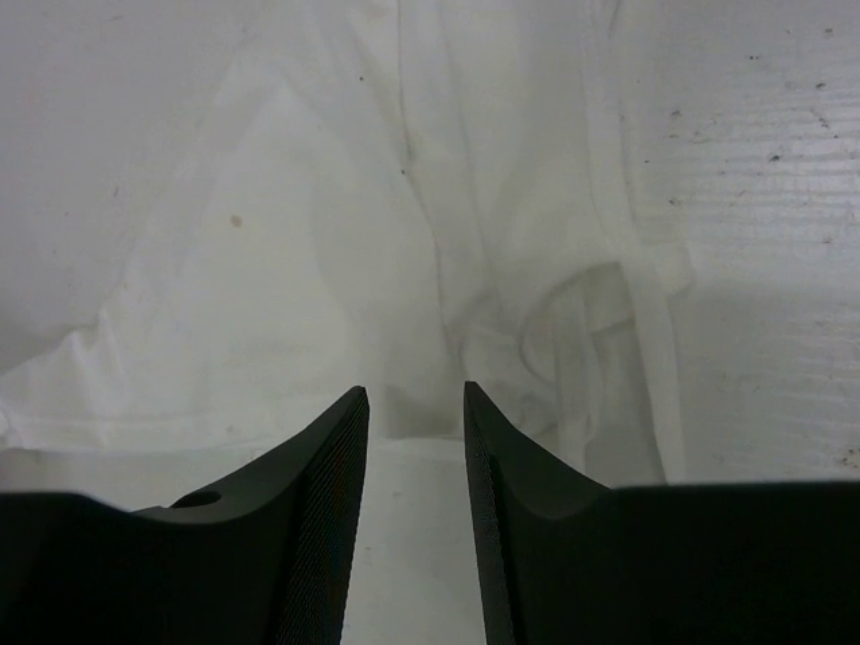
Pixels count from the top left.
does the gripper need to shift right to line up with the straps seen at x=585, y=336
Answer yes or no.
Yes
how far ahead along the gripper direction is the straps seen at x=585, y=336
Approx. 1.8 centimeters
